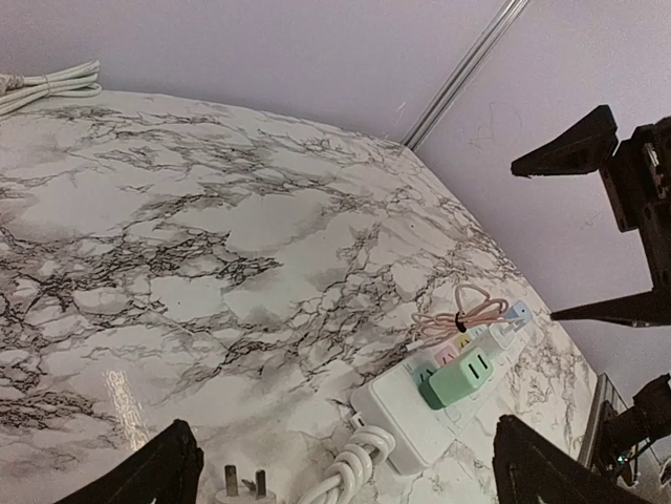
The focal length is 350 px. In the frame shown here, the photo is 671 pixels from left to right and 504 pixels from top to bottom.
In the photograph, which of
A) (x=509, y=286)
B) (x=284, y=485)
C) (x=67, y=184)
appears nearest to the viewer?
(x=284, y=485)

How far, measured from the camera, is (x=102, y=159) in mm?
285

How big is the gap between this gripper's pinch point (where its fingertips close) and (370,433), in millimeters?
137

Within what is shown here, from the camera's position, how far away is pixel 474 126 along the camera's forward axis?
76.6 cm

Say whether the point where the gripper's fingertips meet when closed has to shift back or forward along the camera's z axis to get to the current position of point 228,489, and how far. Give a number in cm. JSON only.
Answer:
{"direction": "forward", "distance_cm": 6.7}

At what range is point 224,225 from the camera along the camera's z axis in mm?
320

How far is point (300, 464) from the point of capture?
7.98 inches

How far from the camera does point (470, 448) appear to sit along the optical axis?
0.283 meters

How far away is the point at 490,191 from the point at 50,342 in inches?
32.16

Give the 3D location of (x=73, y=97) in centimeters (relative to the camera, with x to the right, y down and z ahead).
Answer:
(-32.7, -19.7, 31.5)

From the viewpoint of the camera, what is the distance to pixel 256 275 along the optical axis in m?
0.299

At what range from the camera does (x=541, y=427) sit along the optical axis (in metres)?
0.359

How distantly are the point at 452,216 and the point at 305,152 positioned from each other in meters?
0.321

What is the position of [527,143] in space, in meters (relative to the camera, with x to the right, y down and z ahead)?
(0.410, -0.256, 0.683)

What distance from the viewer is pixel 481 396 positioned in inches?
11.66

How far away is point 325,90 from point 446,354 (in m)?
0.516

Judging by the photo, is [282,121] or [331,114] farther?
[331,114]

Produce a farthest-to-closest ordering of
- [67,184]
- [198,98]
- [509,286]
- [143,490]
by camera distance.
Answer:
[509,286] → [198,98] → [67,184] → [143,490]

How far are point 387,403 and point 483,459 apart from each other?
0.141 metres

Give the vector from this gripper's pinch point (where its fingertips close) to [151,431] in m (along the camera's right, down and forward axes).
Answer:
(-0.111, 0.046, 0.075)

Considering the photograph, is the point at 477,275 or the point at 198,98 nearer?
the point at 198,98

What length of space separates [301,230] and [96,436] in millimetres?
279

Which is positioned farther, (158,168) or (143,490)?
(158,168)

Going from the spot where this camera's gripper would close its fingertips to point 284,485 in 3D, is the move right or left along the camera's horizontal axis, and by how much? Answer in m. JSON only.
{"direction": "left", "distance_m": 0.037}

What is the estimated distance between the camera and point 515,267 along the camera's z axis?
27.03 inches

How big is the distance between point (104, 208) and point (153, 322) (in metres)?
0.118

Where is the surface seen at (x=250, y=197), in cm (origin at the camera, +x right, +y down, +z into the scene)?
(-9.9, -6.6, 36.7)
